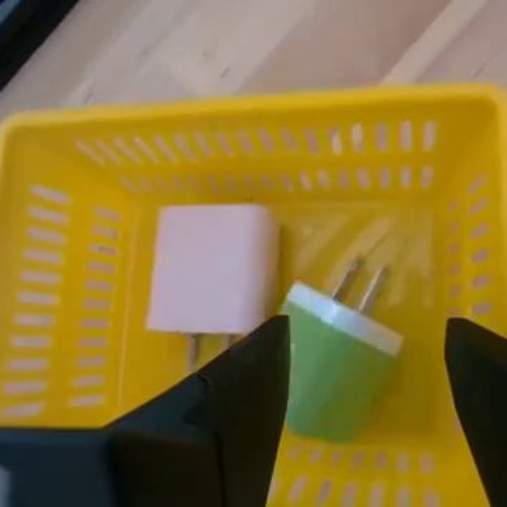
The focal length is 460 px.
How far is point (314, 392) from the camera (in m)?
0.14
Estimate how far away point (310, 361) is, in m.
0.14
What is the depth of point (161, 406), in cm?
6.3
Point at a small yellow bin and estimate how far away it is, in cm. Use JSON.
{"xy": [240, 183], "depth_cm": 16.9}
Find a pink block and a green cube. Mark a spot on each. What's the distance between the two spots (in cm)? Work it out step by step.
Pink block: pixel (211, 268), depth ≈ 15.5 cm
Green cube: pixel (335, 369), depth ≈ 14.5 cm
Difference in the image plane ≈ 5.2 cm
Depth difference = 15.5 - 14.5 = 1.0 cm
Total distance = sqrt(difference in the image plane^2 + depth difference^2) = sqrt(5.2^2 + 1.0^2) = 5.3 cm
